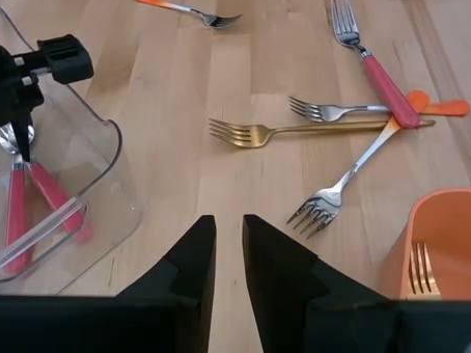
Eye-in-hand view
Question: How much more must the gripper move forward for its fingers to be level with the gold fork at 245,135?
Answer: 22.6 centimetres

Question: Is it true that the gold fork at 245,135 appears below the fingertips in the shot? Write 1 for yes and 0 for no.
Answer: 0

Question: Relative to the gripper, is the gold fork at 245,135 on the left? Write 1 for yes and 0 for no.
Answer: 0

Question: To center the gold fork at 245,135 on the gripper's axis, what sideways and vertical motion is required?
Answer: 3.7 centimetres right; 2.6 centimetres down

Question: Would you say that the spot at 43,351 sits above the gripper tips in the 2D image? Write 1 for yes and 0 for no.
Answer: 0

